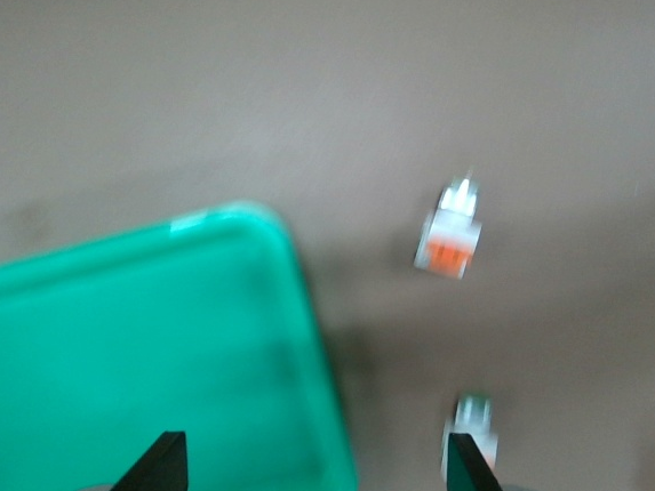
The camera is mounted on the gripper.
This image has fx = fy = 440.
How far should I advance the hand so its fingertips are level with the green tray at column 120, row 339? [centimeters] 18.6
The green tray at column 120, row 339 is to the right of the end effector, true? no
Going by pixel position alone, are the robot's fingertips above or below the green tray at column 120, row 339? below
